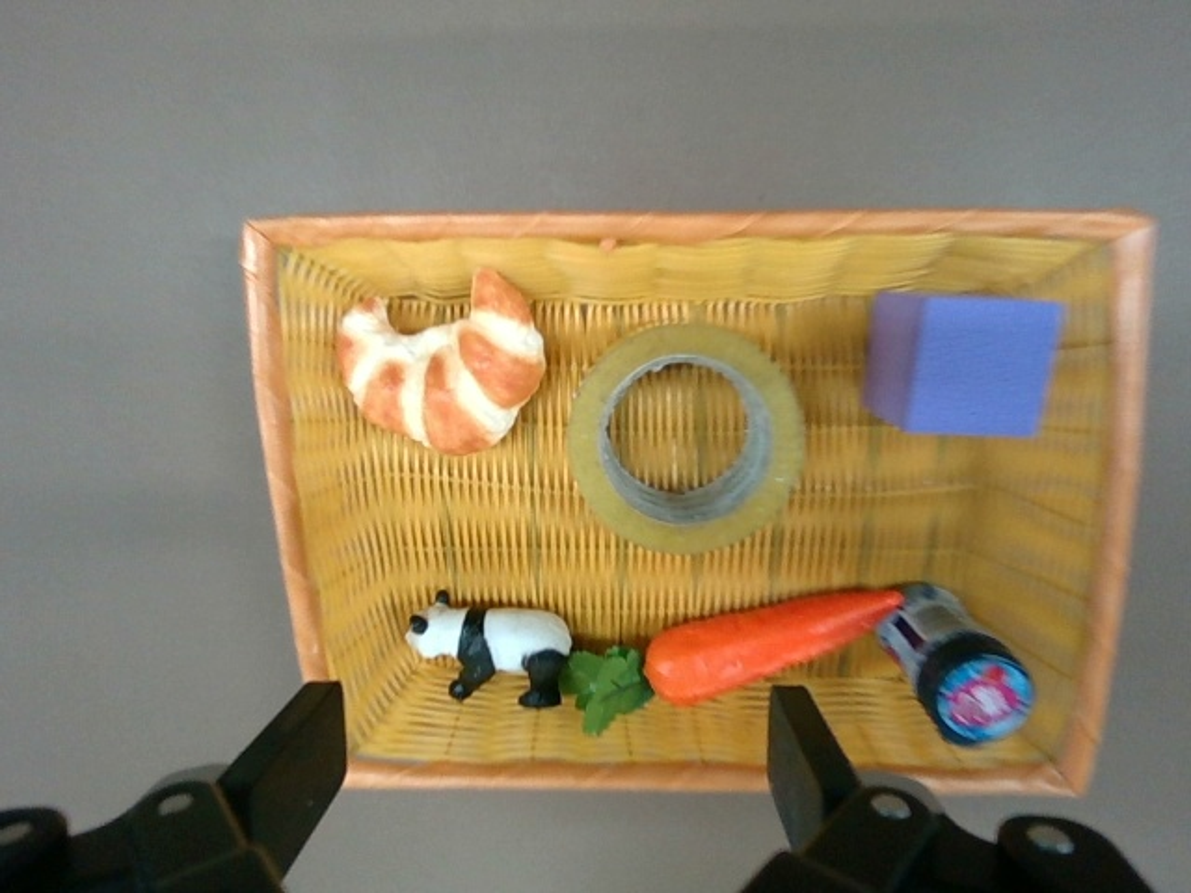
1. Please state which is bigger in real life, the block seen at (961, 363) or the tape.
The tape.
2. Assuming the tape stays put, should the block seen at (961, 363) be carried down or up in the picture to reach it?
Down.
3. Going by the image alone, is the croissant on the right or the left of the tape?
Left.
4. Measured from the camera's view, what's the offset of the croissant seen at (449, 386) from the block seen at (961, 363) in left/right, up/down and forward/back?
Left 0.230 m, down 0.008 m and forward 0.021 m.
